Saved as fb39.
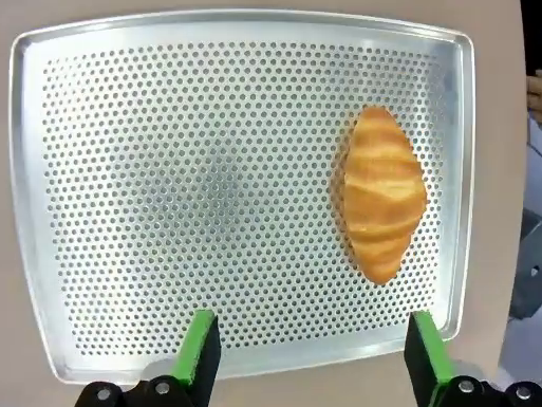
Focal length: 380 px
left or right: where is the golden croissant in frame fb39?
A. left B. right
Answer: B
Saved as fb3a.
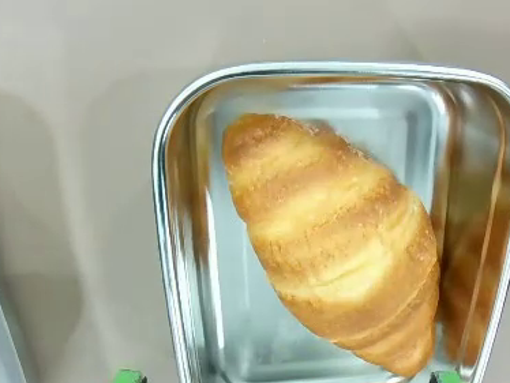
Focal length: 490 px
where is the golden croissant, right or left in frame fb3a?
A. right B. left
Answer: A
